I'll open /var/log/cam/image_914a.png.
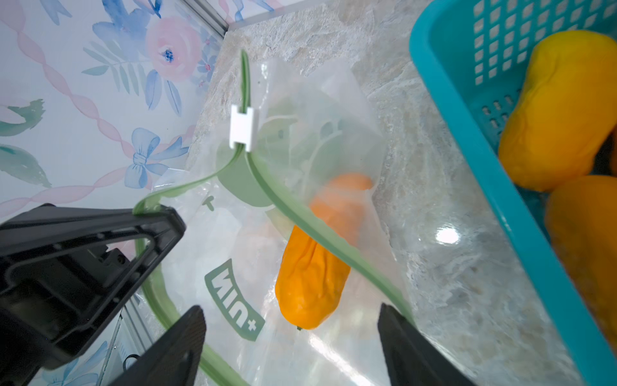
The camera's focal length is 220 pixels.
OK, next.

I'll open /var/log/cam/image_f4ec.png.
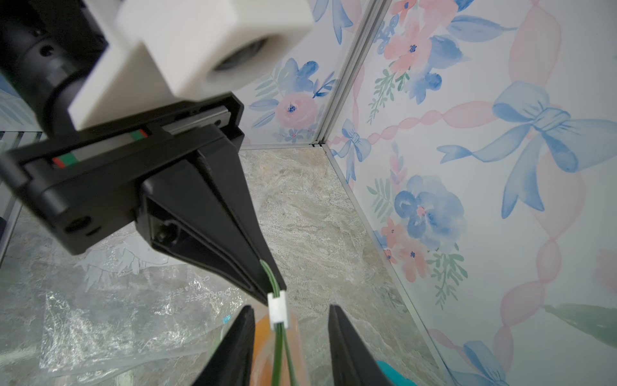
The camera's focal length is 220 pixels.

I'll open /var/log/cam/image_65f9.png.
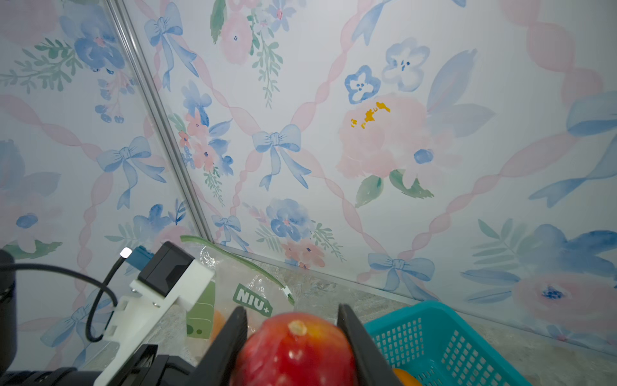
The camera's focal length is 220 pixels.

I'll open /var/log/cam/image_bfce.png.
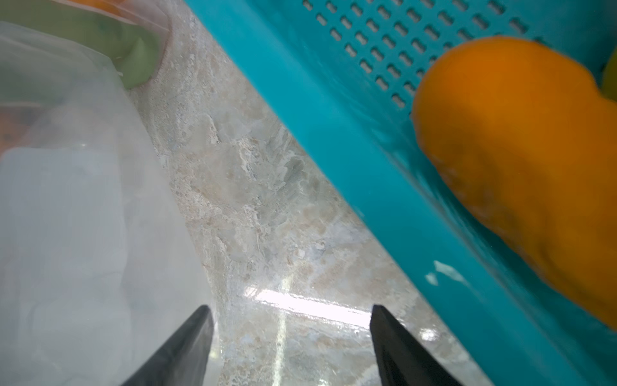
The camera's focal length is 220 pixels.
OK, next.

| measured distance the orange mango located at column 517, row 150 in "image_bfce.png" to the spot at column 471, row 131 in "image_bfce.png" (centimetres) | 1.3 |
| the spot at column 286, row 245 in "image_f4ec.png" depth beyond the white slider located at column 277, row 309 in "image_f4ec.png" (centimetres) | 39.7 |
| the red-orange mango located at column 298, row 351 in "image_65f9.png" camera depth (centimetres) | 6.5 |
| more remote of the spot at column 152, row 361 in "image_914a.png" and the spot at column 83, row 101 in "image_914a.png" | spot at column 83, row 101 in "image_914a.png" |
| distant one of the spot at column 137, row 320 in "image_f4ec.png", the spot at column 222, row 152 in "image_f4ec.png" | spot at column 137, row 320 in "image_f4ec.png" |
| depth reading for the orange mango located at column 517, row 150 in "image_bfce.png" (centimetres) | 6.6 |
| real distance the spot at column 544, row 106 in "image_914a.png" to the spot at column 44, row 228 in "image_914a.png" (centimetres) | 31.9 |
